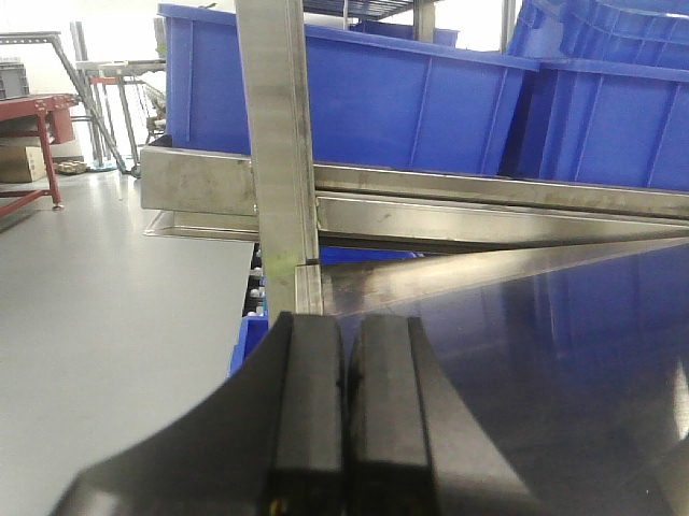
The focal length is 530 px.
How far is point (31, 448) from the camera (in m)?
1.128
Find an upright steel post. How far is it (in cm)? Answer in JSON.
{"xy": [277, 130], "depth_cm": 51.4}
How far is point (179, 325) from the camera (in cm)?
163.3
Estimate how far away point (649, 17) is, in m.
0.608
